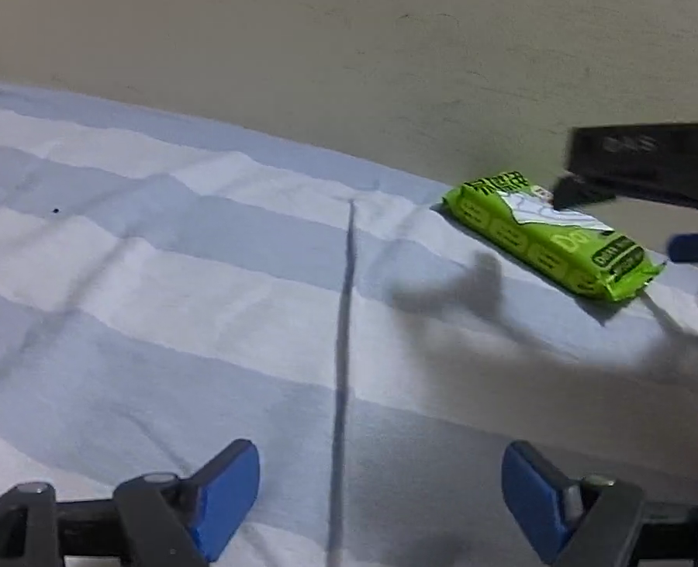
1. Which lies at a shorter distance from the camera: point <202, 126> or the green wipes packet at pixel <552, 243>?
the green wipes packet at pixel <552, 243>
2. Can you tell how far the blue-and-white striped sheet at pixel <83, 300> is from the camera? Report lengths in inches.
approx. 8.0 in
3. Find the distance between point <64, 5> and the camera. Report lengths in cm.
approx. 34.3 cm
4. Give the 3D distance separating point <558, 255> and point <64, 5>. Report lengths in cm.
approx. 36.6 cm
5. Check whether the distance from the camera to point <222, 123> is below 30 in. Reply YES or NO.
YES
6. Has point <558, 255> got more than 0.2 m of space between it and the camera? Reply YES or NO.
YES
